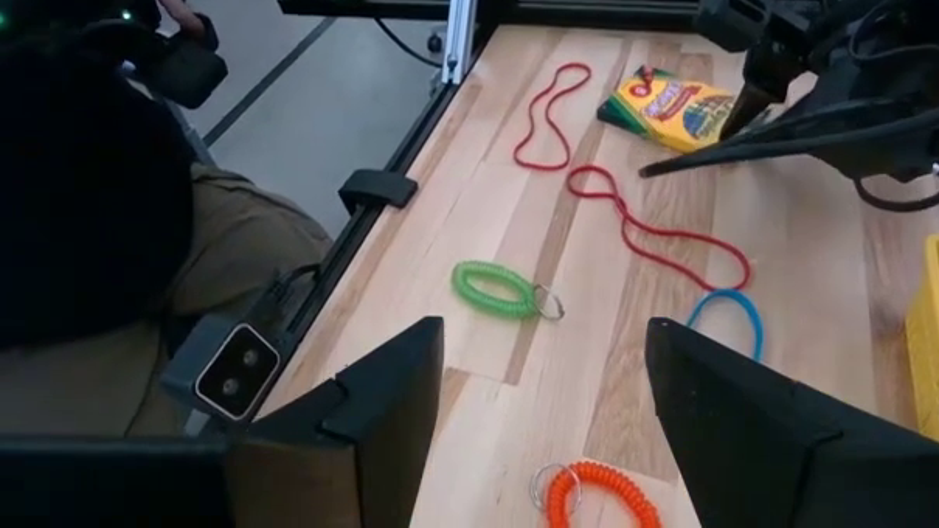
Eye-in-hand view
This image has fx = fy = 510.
Relative to the gripper, the orange coil at 595,489 is on the right.
Counting only the direction the gripper points, the orange coil at 595,489 is ahead of the jaw tips by 9.2 cm.
